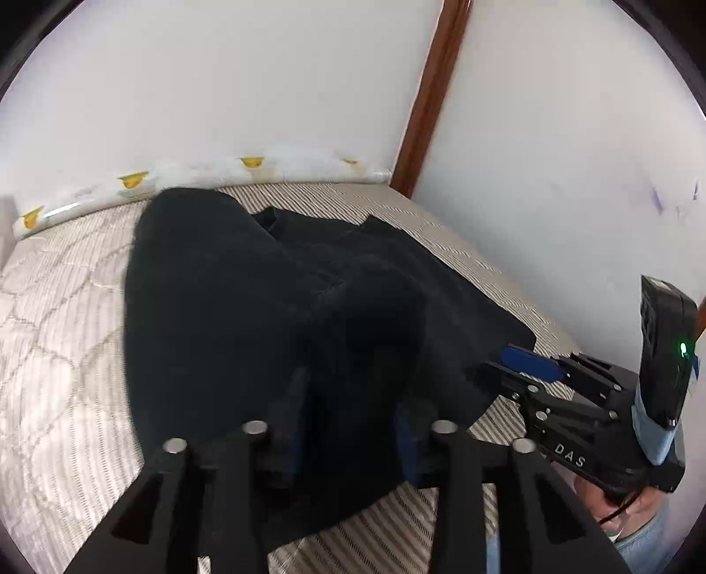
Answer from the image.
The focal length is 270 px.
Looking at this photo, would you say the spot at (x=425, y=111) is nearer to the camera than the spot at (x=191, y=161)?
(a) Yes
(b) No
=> (b)
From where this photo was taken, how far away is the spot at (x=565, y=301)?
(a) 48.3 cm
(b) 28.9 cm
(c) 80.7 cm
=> (a)
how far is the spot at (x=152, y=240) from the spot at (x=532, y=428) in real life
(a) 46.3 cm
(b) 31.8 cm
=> (b)
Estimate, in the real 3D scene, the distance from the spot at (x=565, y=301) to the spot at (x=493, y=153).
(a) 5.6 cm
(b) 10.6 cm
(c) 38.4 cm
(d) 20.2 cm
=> (c)
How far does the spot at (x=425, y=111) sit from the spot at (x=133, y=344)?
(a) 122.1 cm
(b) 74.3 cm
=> (b)
